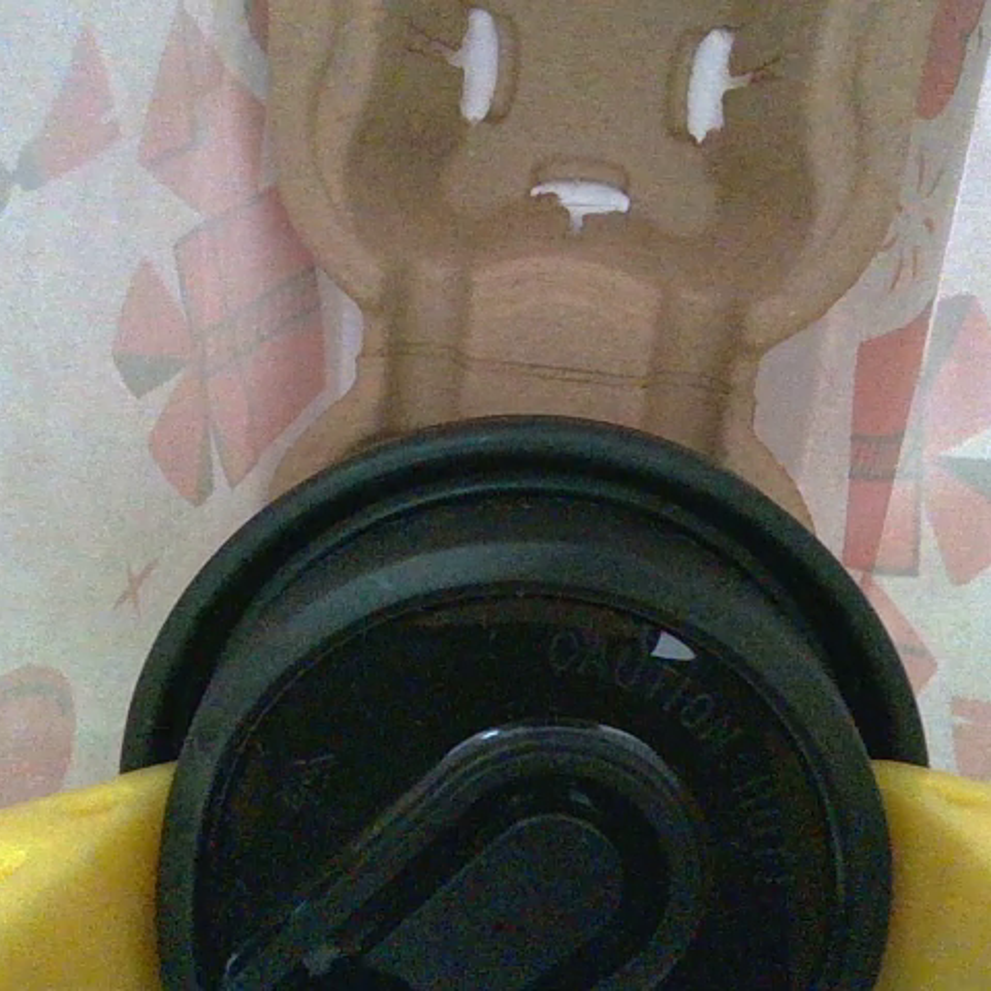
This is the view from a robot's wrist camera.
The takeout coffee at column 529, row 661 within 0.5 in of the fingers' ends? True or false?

False.

